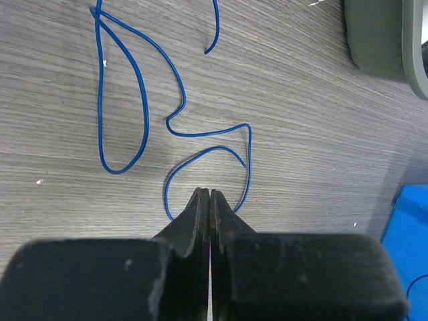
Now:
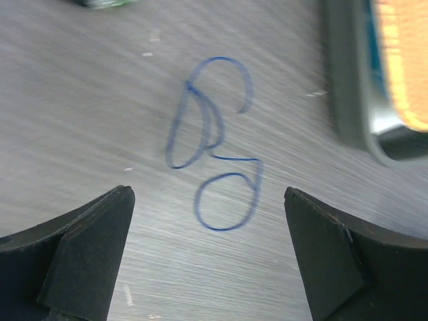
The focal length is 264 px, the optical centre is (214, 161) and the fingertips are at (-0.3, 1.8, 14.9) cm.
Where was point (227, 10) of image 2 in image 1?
out of view
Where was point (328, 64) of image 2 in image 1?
out of view
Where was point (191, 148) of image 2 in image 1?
[137, 125]
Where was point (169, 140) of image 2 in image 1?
[96, 121]
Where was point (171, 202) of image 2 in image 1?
[126, 211]
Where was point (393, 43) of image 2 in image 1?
out of view
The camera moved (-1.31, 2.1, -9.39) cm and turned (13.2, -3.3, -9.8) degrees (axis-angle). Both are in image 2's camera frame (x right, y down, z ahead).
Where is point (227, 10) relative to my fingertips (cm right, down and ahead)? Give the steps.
In image 1: out of view, so can't triangulate
Depth: about 24.6 cm
Right of the camera: about 1.2 cm
Down from the camera: about -14.3 cm
Offset = (right, down, depth) - fingertips = (1.2, -14.3, 24.6) - (-0.3, 1.8, 14.9) = (1.5, -16.1, 9.7) cm
Between the fingers? no
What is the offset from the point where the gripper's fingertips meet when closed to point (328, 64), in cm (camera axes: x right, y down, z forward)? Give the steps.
In image 1: out of view, so can't triangulate
Depth: about 28.9 cm
Right of the camera: about 12.6 cm
Down from the camera: about -10.8 cm
Offset = (right, down, depth) - fingertips = (12.6, -10.8, 28.9) - (-0.3, 1.8, 14.9) = (12.9, -12.6, 14.0) cm
Between the fingers? no
